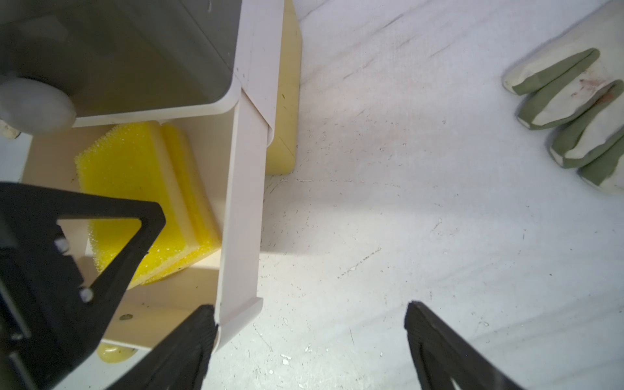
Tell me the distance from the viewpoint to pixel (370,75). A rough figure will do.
Around 28 centimeters.
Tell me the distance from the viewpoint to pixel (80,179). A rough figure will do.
Around 18 centimeters.
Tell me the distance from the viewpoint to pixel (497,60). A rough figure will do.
Around 25 centimeters.
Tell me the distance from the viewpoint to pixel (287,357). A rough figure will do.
Around 23 centimeters.
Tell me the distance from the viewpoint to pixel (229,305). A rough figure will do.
Around 14 centimeters.
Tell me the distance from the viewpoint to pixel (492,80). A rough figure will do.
Around 24 centimeters.
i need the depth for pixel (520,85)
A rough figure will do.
That's 23 centimeters.
